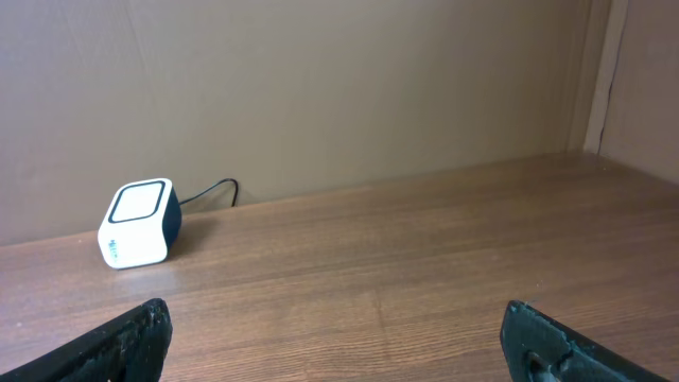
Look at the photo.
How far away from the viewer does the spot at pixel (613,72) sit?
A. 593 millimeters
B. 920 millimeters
A
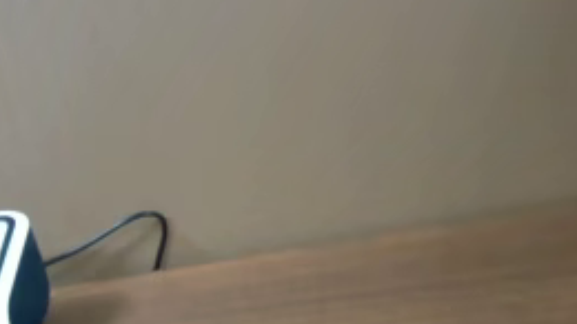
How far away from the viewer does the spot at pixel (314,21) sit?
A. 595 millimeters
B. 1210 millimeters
A
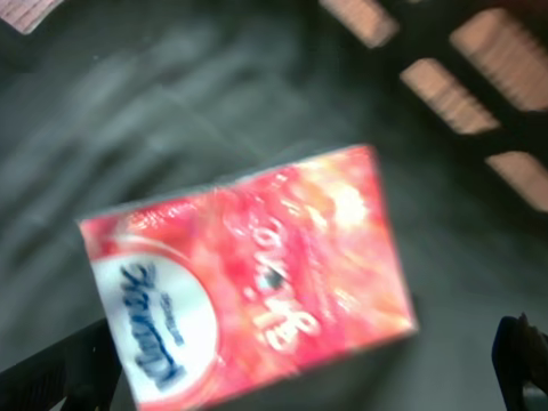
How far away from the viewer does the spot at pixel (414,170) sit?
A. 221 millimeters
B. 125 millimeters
B
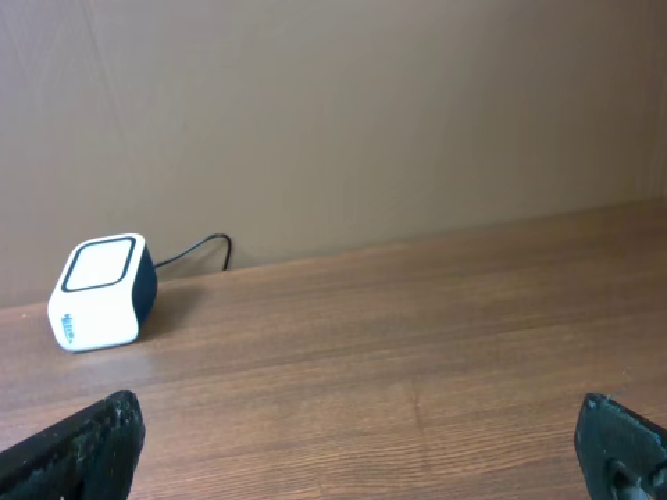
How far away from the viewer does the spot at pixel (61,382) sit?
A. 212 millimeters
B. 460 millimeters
B
